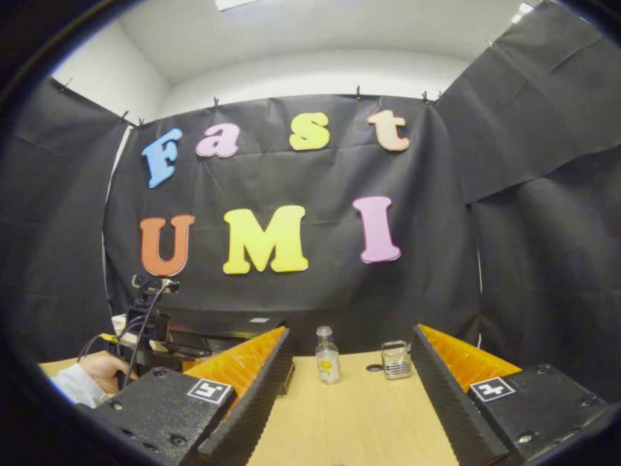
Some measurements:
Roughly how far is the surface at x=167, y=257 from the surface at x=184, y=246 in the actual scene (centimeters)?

Roughly 11.6 cm.

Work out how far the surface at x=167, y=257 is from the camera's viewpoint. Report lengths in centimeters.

Roughly 98.8 cm.

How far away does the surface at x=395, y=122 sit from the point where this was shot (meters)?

Roughly 1.102 m.

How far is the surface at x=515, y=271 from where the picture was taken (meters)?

Roughly 0.601 m.

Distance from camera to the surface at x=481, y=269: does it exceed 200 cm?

No.

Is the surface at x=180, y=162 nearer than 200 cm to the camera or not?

Yes.

